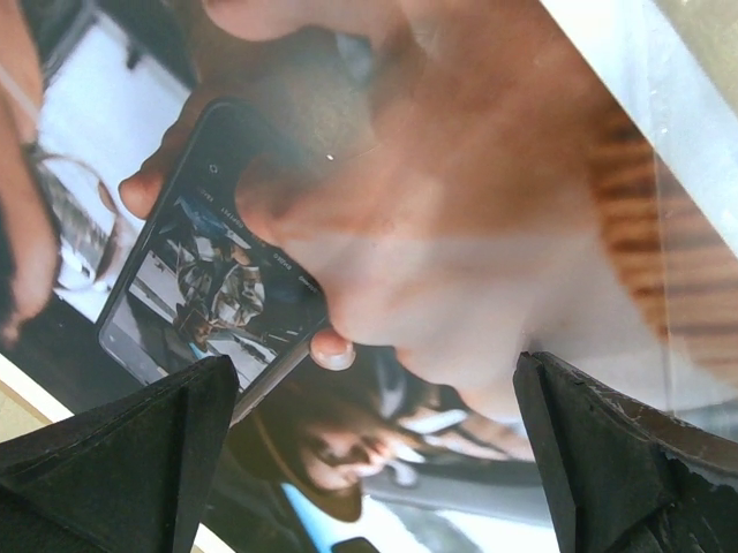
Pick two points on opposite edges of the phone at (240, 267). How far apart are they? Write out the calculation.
Real size: about 6.9 cm
Endpoints: (148, 219), (327, 312)
Apparent size = sqrt((327 - 148)^2 + (312 - 219)^2) = 202 px
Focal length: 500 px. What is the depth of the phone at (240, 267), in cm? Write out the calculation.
Distance from the camera = focal length * real size / apparent size = 500 * 6.9 / 202 = 17.1 cm
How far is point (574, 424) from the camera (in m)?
0.112
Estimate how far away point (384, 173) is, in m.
0.137
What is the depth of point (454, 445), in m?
0.179
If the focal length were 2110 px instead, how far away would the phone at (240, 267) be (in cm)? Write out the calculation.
Distance from the camera = focal length * real size / apparent size = 2110 * 6.9 / 202 = 72.1 cm
